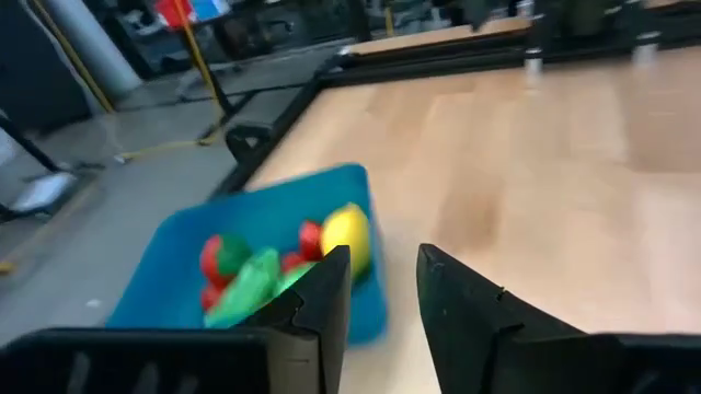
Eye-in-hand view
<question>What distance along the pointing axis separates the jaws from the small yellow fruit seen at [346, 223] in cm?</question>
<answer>about 14.9 centimetres</answer>
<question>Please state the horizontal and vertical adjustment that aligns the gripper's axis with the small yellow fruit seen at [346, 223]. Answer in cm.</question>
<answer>left: 1.6 centimetres, then down: 5.3 centimetres</answer>
